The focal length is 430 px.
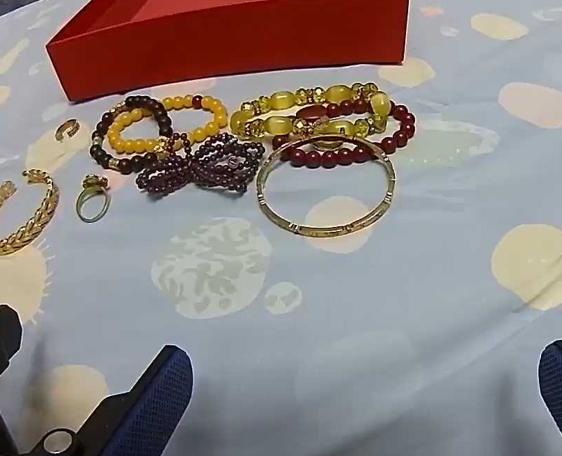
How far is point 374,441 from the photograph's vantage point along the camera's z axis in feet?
0.40

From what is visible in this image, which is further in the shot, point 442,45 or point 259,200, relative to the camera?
point 442,45

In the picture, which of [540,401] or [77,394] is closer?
[540,401]

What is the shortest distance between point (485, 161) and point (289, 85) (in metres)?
0.12

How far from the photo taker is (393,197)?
18.4 centimetres

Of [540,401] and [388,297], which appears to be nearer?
[540,401]

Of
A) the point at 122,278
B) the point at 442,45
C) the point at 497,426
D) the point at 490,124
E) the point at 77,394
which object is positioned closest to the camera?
the point at 497,426

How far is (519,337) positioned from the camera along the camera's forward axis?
133 mm

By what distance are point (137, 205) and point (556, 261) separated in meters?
0.19

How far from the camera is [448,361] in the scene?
0.441 ft

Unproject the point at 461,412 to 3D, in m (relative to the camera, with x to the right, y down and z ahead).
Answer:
(0.057, 0.061, 0.123)

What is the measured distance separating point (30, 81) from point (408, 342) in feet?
1.25

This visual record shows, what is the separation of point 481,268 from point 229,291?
0.10 metres

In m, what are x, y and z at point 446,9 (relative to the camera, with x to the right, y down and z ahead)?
(0.126, -0.178, 0.297)

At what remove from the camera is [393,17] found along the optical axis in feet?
0.74

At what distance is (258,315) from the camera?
0.525 ft

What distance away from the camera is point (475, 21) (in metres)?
0.28

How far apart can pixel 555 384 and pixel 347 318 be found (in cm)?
7.8

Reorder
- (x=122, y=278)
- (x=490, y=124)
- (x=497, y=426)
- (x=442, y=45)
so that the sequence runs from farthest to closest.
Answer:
1. (x=442, y=45)
2. (x=490, y=124)
3. (x=122, y=278)
4. (x=497, y=426)

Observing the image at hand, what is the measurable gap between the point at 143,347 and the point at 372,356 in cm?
8.7

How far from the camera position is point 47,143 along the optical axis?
261mm

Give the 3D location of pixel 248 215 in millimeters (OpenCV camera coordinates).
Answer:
(-14, -5, 191)

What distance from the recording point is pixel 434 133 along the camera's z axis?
0.21 meters
